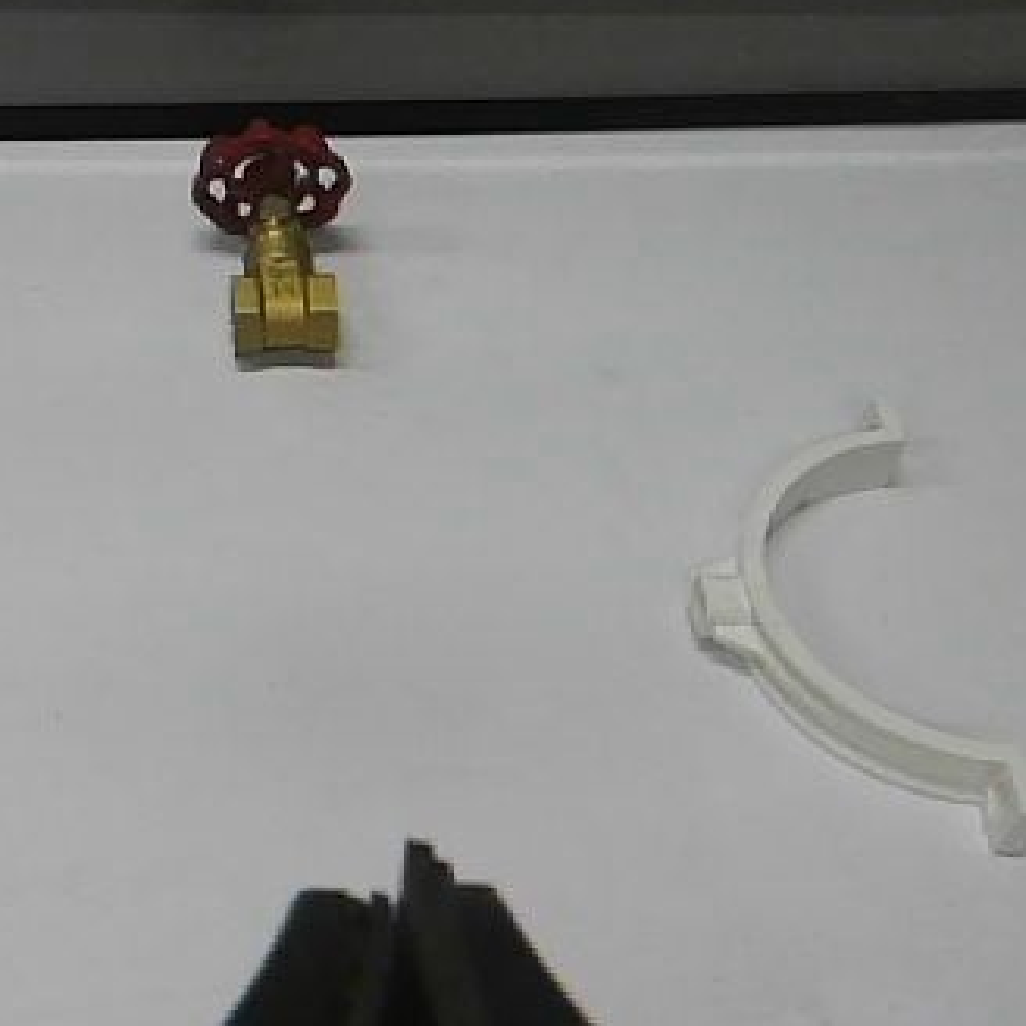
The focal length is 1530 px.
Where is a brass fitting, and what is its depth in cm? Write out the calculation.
Pixel: (286, 308)
Edges: (239, 275), (333, 275)
Apparent span = 333 − 239 = 94 px
Actual span ≈ 3.0 cm
Depth = focal length × actual span / apparent span = 1530 × 3.0 / 94 = 48.8 cm
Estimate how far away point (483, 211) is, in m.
0.55
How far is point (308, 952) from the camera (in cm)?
11.2
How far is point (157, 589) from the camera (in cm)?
43.5
